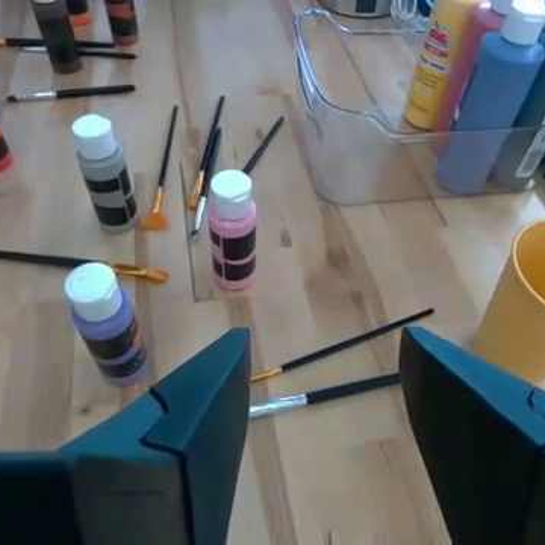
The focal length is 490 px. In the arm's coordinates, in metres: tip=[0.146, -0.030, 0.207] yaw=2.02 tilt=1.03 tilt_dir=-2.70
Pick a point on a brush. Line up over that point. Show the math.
Brush: pixel (336, 347)
Where the gripper would land: (300, 539)
Offset right in the picture: about 0.027 m
Offset up in the picture: about 0.126 m
Picture right, in the arm's axes = (cos(yaw), sin(yaw)) = (cos(2.02), sin(2.02)) = (-0.434, 0.901)
Picture up, in the arm's axes = (-sin(yaw), cos(yaw)) = (-0.901, -0.434)
Move = offset right * picture right + offset up * picture up = 0.027 * (-0.434, 0.901) + 0.126 * (-0.901, -0.434) = (-0.125, -0.030) m
Target = tip + move = (0.146, -0.030) + (-0.125, -0.030) = (0.021, -0.060) m
Length of the move = sqrt((-0.125)^2 + (-0.030)^2) = 0.129 m
Lined up before the move (within 0.02 m)? 0.129 >= 0.02, so no
